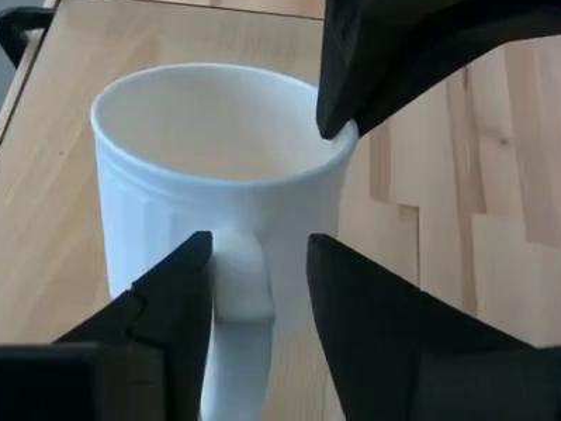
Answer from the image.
Q1. offset fingertips→the white mug, gripper frame, all three axes
A1. Left: 1.1 cm; up: 0.4 cm; forward: 5.5 cm

Q2. What left-right shift would put the TCP in line with the handle at 239,355?
A2. Left: 0.6 cm

Q3. Up or down from the gripper's aim in the wrist cam: how far to the handle at 239,355?
A3. Down: 1.9 cm

